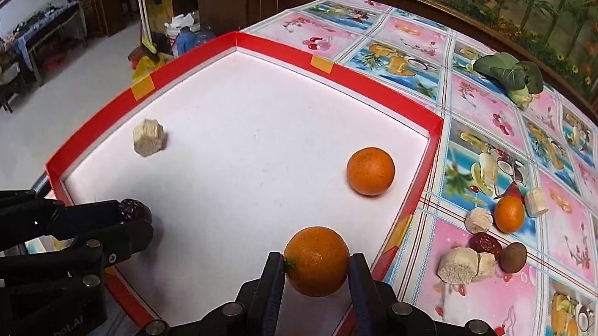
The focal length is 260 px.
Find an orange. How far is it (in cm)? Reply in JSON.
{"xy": [316, 261], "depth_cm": 11.4}
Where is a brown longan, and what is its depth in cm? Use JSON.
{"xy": [514, 258], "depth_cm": 15.2}
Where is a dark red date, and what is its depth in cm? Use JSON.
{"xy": [135, 209], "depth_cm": 13.1}
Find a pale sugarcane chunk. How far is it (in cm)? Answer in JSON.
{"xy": [148, 137], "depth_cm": 16.6}
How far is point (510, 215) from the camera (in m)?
0.170
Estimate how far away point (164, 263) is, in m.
0.137
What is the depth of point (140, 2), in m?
1.141
